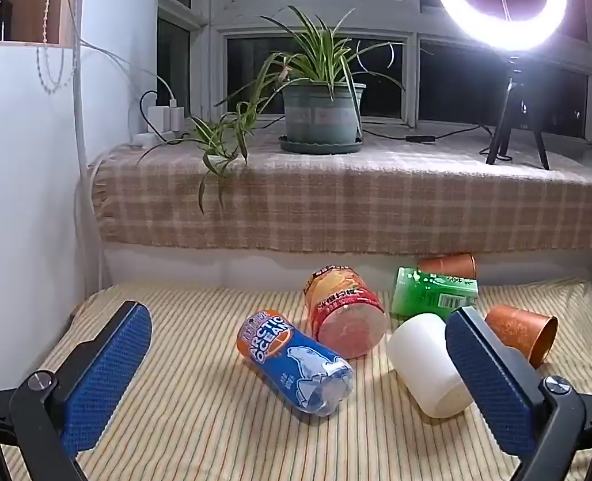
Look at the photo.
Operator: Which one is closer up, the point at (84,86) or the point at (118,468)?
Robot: point at (118,468)
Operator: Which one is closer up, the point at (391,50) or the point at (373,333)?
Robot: point at (373,333)
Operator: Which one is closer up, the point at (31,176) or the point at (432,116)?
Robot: point at (31,176)
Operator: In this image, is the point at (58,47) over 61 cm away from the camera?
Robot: nope
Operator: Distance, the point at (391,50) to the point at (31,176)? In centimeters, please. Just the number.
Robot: 115.0
